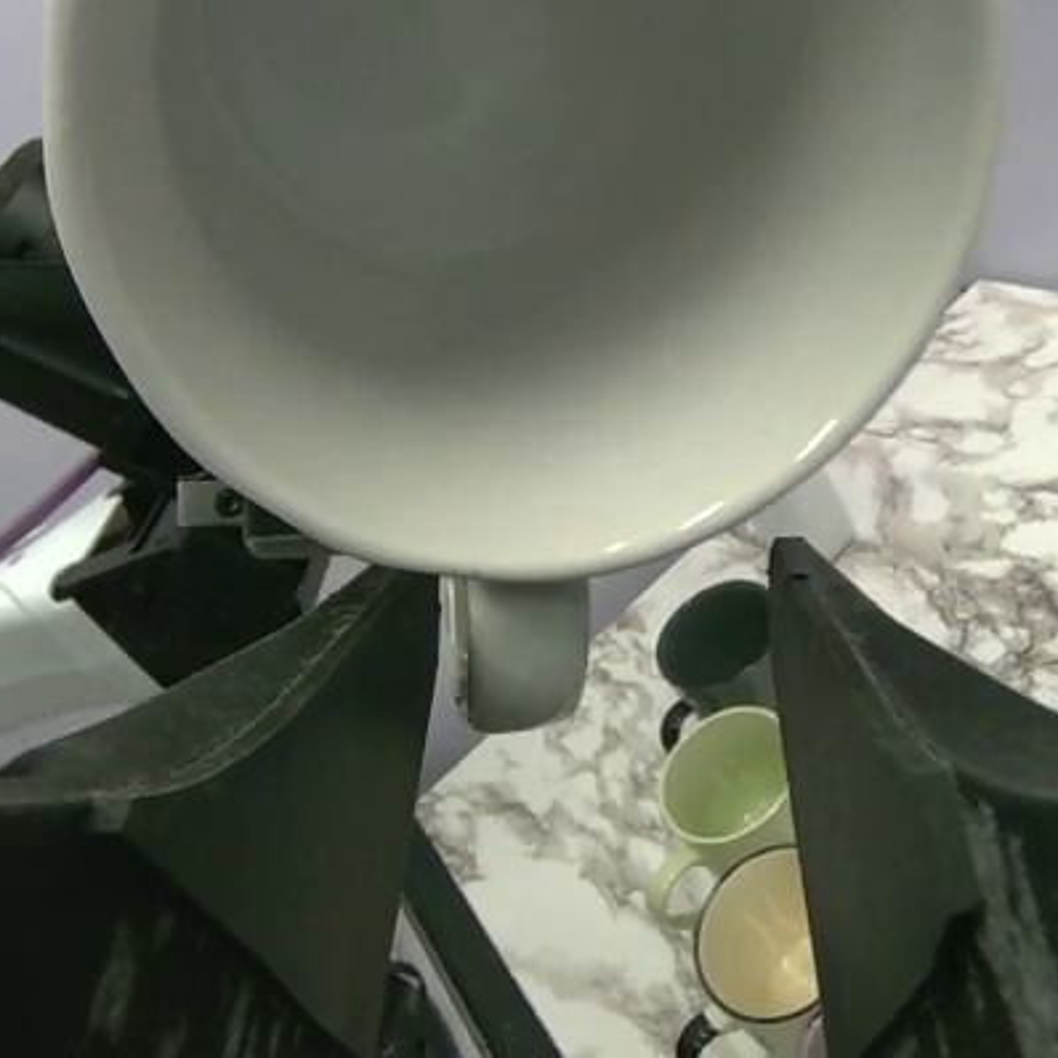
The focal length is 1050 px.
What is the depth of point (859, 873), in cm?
8.1
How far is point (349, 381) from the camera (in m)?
0.126
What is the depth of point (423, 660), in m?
0.129
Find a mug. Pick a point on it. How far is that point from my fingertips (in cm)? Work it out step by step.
Where the fingertips would meet: at (602, 564), depth ~ 14.9 cm
Mug: at (522, 139), depth ~ 14.6 cm
Forward = object depth - fingertip depth = 14.6 - 14.9 = -0.3 cm
Right of the fingertips ~ -1.1 cm
Down from the fingertips ~ -6.0 cm
Distance = sqrt(forward**2 + right**2 + down**2) = sqrt((-0.3)**2 + (-1.1)**2 + (-6.0)**2) = 6.1 cm
